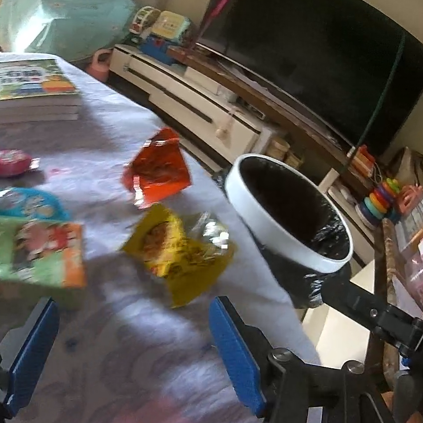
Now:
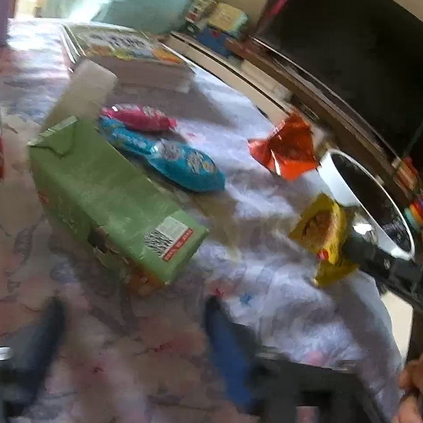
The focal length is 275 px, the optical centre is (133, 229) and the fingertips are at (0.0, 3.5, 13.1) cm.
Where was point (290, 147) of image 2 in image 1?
[158, 167]
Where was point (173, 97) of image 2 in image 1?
[57, 128]
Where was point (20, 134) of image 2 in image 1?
out of view
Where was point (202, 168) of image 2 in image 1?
[37, 213]
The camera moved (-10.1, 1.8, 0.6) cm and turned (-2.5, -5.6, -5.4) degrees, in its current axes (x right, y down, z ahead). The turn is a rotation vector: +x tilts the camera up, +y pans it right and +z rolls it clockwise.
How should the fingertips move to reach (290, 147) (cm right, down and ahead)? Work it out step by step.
Same point in image 1: (158, 167)
Lens distortion: too large to triangulate
Estimated depth ≈ 22.2 cm
Right of the camera ≈ 14.9 cm
Down from the camera ≈ -7.8 cm
Offset = (right, down, depth) - fingertips = (14.9, -7.8, 22.2) - (0.0, 3.5, 13.1) = (14.9, -11.3, 9.1) cm
Between the fingers? no
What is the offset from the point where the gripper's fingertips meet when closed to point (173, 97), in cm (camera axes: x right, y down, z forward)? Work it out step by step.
Same point in image 1: (57, 128)
Lens distortion: too large to triangulate
Estimated depth ≈ 30.5 cm
Right of the camera ≈ 4.9 cm
Down from the camera ≈ -16.1 cm
Offset = (right, down, depth) - fingertips = (4.9, -16.1, 30.5) - (0.0, 3.5, 13.1) = (4.9, -19.6, 17.4) cm
Between the fingers? no
